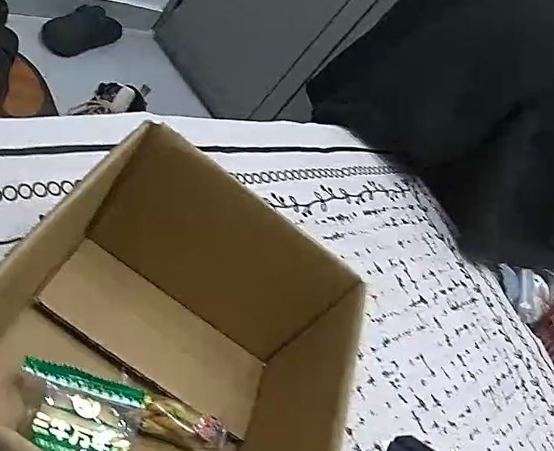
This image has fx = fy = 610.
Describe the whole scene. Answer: An open cardboard box sits on a white surface covered with a black printed pattern, with a couple of small packaged items inside it. A large dark shape fills the upper right, and some footwear lies on the pale floor at the upper left beside grey furniture or panels.
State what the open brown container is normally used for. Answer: Packing, storing or shipping things
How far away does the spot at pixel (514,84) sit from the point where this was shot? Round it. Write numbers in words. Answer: Sixty-four centimetres.
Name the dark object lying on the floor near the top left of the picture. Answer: A dark shoe or slipper
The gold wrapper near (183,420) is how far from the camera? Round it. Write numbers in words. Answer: Thirty centimetres.
